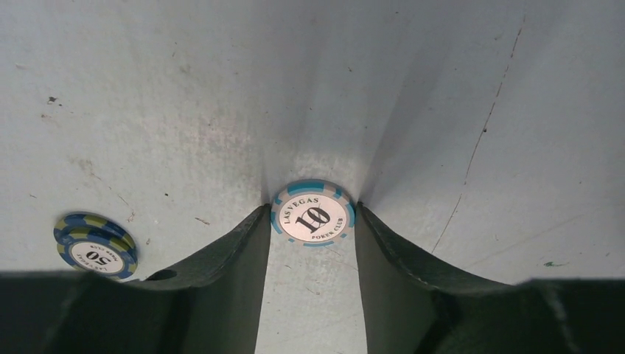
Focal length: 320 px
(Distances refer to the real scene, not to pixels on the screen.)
The spot at (525, 268) and the spot at (413, 231) are seven centimetres apart.
The z-distance from the camera to the spot at (287, 84) is eleven centimetres.
When the spot at (102, 27) and the spot at (413, 231) are compared by camera distance, the farther is the spot at (413, 231).
For the spot at (511, 257) versus the spot at (154, 160), closer to the camera is the spot at (154, 160).
The picture puts the spot at (124, 312) at a depth of four centimetres.
Relative to the camera, the spot at (525, 268) sits at a depth of seventeen centimetres.
